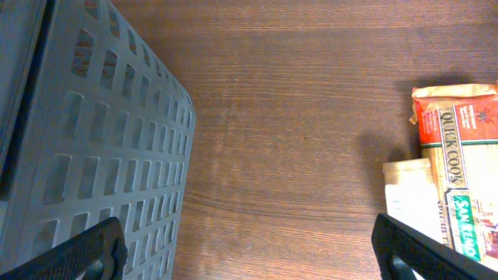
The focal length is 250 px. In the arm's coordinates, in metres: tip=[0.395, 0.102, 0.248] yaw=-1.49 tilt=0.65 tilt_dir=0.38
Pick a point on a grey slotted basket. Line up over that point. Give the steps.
Grey slotted basket: pixel (99, 168)
Spot straight below the gripper: (289, 195)
Gap right in the picture ≈ -0.115 m
Gap up in the picture ≈ 0.025 m
Picture right, in the arm's axes = (cos(yaw), sin(yaw)) = (cos(-1.49), sin(-1.49)) = (0.081, -0.997)
Picture up, in the arm's axes = (-sin(yaw), cos(yaw)) = (0.997, 0.081)
Move = gap right * picture right + gap up * picture up = -0.115 * (0.081, -0.997) + 0.025 * (0.997, 0.081) = (0.016, 0.117) m
Target = tip + move = (0.395, 0.102) + (0.016, 0.117) = (0.411, 0.219) m
Length of the move = sqrt(0.016^2 + 0.117^2) = 0.118 m
Already lined up (within 0.02 m)? 0.118 >= 0.02, so no
